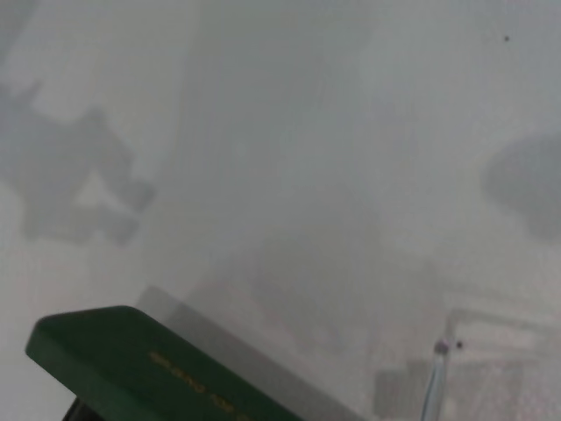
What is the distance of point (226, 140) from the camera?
1.043 ft

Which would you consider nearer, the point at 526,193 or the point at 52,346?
the point at 52,346

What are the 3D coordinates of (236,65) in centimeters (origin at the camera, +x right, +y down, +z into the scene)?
(-3.1, -9.1, 33.0)

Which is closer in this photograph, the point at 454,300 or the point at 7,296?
the point at 454,300

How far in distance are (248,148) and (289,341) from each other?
0.371 ft

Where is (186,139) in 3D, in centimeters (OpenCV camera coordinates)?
(-6.2, -4.4, 32.7)

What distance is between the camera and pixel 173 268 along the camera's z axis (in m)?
0.310

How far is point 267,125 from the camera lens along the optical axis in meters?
0.312

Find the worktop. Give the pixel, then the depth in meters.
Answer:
(281, 132), 0.308 meters

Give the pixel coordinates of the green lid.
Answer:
[141, 360]

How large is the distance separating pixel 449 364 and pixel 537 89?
14.4 cm

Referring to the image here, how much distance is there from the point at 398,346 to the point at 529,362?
58mm

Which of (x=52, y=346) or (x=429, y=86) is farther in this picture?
(x=429, y=86)

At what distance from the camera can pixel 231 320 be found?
288 millimetres

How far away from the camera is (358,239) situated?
0.913 ft

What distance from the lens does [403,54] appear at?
29.9 centimetres

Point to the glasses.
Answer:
[436, 378]

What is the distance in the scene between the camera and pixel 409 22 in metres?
0.304

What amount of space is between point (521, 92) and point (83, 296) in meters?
0.276

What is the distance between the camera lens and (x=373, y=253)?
27.4cm
